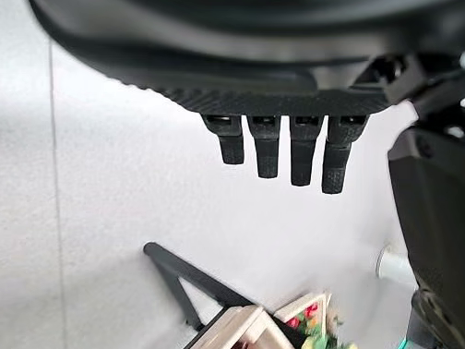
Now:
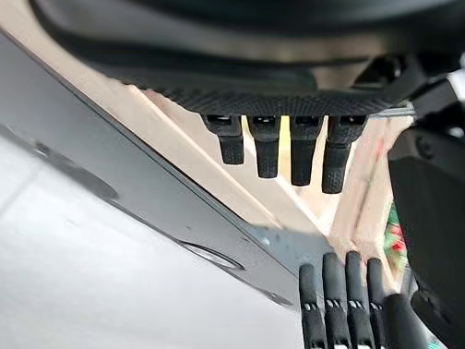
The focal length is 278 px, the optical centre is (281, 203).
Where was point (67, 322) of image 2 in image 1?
[148, 160]
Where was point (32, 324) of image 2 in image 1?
[116, 160]
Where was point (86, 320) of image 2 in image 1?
[164, 159]
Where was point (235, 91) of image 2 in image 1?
on the gripper
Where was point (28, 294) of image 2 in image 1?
[101, 129]
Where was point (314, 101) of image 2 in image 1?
on the gripper
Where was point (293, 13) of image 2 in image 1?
on the gripper
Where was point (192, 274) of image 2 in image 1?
hidden
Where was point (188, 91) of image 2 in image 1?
on the gripper
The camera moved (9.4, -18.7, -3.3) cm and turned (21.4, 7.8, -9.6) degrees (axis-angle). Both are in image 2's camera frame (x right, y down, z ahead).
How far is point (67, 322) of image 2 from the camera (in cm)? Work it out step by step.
Same point in image 1: (148, 160)
Lens distortion: small
With the camera's turn undone = (148, 160) rotated by (-21.4, -7.8, 9.6) degrees = (99, 239)
Shift in y = 239 - 322 = -83 px
Pixels from centre = 239 - 203 = 36 px
Depth = (focal length × move down - pixels from centre × move ahead) / shift = (278 × (-18.7) - 36 × (-3.3)) / (-83) = (-5198.6 - (-118.8)) / (-83) = -5079.8 / (-83) = 61.2 cm
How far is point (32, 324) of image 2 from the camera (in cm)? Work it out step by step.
Same point in image 1: (116, 160)
Lens distortion: small
With the camera's turn undone = (116, 160) rotated by (-21.4, -7.8, 9.6) degrees = (63, 233)
Shift in y = 233 - 324 = -91 px
Pixels from centre = 233 - 203 = 30 px
Depth = (focal length × move down - pixels from centre × move ahead) / shift = (278 × (-18.7) - 30 × (-3.3)) / (-91) = (-5198.6 - (-99)) / (-91) = -5099.6 / (-91) = 56.0 cm
